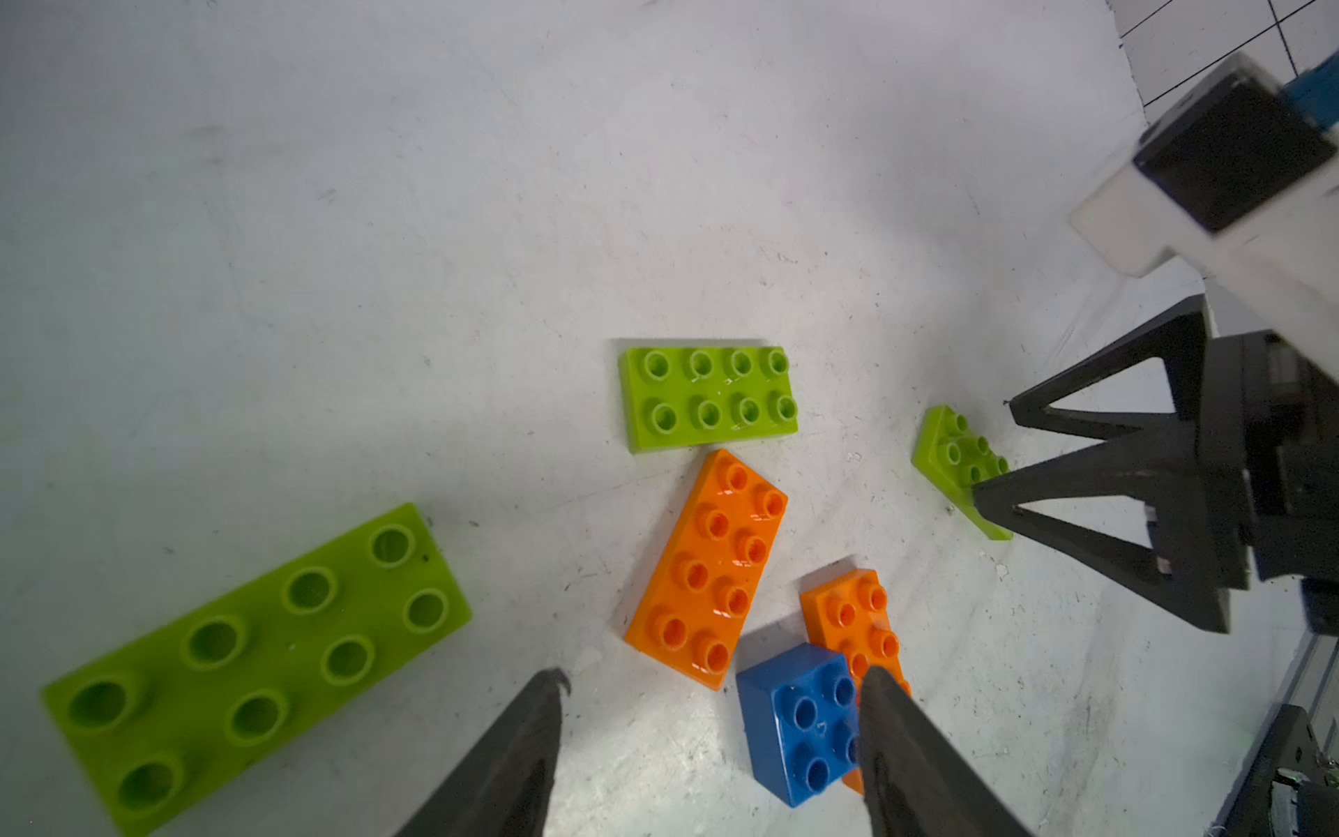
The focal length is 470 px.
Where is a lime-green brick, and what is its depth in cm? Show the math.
Position in the image: (188, 704)
Edge pixels: (224, 596), (302, 732)
Apparent size = √((302 - 224)² + (732 - 596)²) = 157 px
Physical size ≈ 3.0 cm
Depth = focal length · physical size / apparent size = 470 · 3.0 / 157 = 9.0 cm
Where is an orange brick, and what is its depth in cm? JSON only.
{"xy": [694, 605], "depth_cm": 14.1}
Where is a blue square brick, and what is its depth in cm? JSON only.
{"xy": [797, 692], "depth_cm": 14.0}
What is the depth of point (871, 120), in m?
0.246
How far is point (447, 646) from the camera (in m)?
0.118
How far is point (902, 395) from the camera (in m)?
0.217
